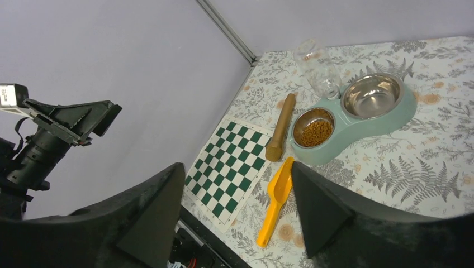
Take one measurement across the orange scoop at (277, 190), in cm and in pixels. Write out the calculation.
Actual span ≈ 22.7 cm
Endpoints: (257, 243), (291, 157)
Span in pixels = √((291 - 257)² + (243 - 157)²) = 92 px
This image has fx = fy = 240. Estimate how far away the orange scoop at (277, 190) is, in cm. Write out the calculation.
Distance = focal length × actual span / span in pixels = 240 × 22.7 / 92 = 59.2 cm
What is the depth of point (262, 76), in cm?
95.6
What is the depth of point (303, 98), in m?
0.76
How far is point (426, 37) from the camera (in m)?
0.60
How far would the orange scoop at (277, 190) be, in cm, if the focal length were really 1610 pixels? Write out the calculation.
Distance = focal length × actual span / span in pixels = 1610 × 22.7 / 92 = 397.2 cm
